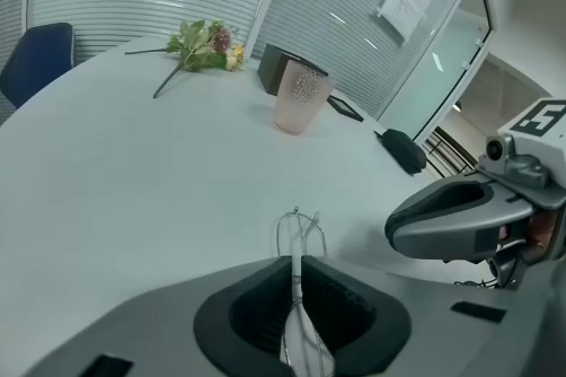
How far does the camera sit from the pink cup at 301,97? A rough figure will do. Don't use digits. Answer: Two hundred twenty millimetres
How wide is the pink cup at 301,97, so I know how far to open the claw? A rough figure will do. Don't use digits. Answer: Sixty-five millimetres
